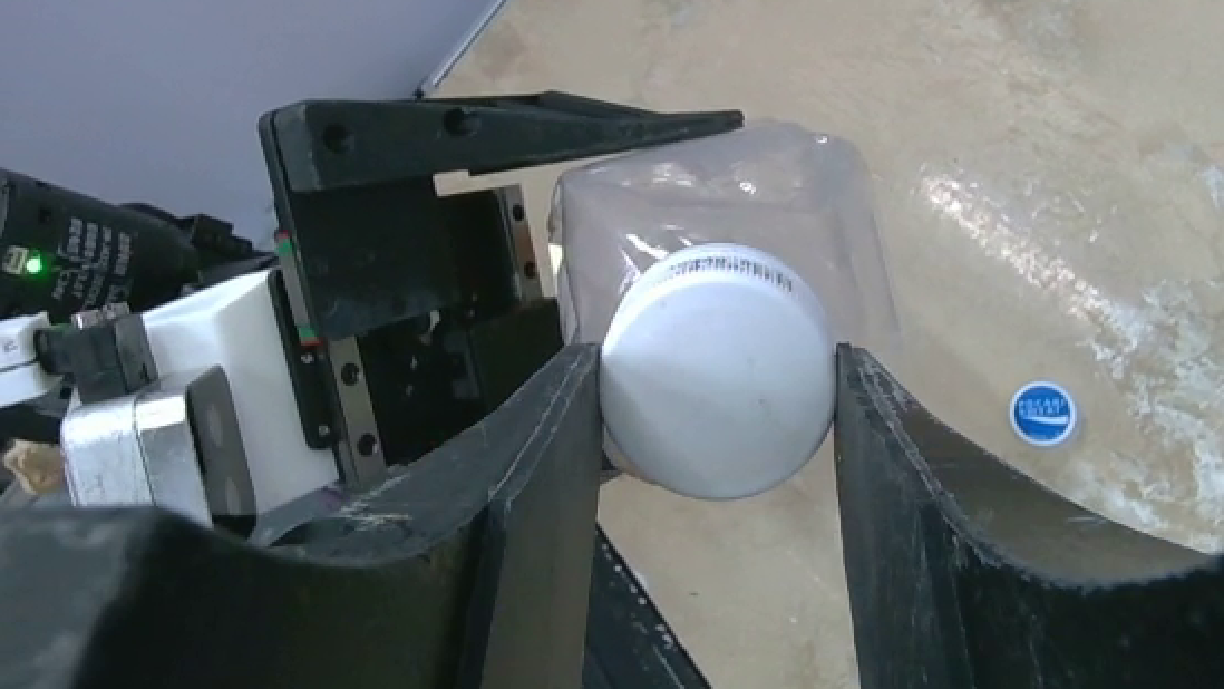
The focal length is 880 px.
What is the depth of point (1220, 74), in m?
0.413
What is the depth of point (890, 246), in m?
0.466
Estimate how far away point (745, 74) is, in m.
0.547
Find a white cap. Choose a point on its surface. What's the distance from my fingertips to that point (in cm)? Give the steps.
Where the fingertips would meet: pixel (720, 366), depth ≈ 14.9 cm
White cap: pixel (719, 348), depth ≈ 13.9 cm
Forward = object depth − fingertip depth = 13.9 − 14.9 = -1.0 cm
Right of the fingertips ≈ 0.0 cm
Down from the fingertips ≈ -0.4 cm
Total distance = √(forward² + right² + down²) = √((-1.0)² + 0.0² + (-0.4)²) = 1.1 cm
